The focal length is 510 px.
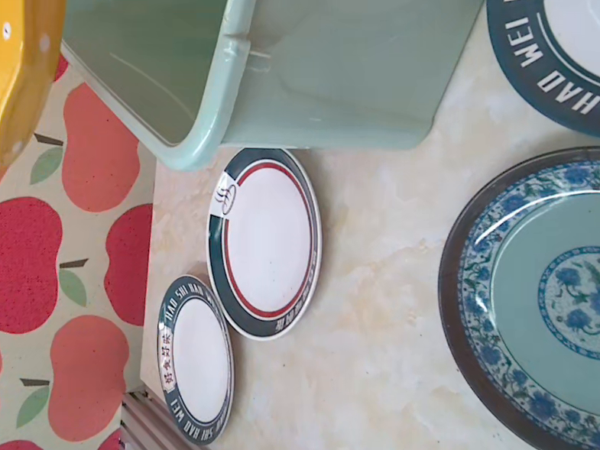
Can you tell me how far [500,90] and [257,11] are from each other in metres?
0.178

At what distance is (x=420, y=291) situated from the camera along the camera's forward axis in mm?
398

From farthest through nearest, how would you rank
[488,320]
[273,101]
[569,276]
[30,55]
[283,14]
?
[488,320] → [569,276] → [273,101] → [283,14] → [30,55]

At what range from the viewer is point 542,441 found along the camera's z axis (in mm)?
323

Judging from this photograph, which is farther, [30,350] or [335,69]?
[30,350]

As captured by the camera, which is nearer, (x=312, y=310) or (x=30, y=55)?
(x=30, y=55)

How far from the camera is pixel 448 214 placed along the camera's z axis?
0.383 m

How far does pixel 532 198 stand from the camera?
33.8 cm

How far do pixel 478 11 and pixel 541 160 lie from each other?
10.5 centimetres

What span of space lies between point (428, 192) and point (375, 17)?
13.1cm

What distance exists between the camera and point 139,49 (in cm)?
51.5

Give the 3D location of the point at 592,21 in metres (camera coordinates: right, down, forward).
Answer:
(0.147, -0.103, 0.324)

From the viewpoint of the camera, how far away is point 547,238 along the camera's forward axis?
33.6 centimetres

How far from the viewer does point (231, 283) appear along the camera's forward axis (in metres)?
0.560

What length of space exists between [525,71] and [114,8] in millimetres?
390

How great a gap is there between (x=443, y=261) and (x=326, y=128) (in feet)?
0.362

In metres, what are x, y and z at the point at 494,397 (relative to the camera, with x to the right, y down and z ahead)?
(0.104, 0.093, 0.343)

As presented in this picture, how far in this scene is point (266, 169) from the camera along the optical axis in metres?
0.520

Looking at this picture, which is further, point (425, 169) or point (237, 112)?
point (425, 169)

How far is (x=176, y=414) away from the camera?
24.81 inches

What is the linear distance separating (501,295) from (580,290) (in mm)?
40

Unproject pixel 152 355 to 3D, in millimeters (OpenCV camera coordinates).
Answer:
(-213, 176, 715)

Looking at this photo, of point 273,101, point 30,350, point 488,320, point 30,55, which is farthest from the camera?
point 30,350
